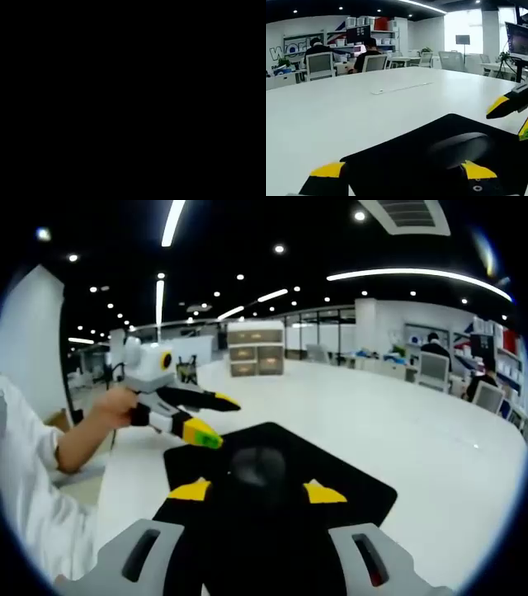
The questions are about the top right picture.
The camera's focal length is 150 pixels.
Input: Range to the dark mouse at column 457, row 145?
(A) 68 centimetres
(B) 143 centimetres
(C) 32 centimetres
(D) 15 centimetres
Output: D
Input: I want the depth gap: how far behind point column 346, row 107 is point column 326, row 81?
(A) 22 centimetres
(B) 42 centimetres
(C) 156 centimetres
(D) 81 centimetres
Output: B
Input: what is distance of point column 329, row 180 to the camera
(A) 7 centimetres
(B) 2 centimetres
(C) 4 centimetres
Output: A
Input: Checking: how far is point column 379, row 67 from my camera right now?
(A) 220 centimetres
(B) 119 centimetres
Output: A
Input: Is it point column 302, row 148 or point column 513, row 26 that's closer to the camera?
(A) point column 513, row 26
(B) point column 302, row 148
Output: B
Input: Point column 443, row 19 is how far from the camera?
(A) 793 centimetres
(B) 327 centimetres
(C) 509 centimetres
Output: C
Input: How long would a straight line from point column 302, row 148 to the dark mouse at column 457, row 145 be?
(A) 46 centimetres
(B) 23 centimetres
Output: B
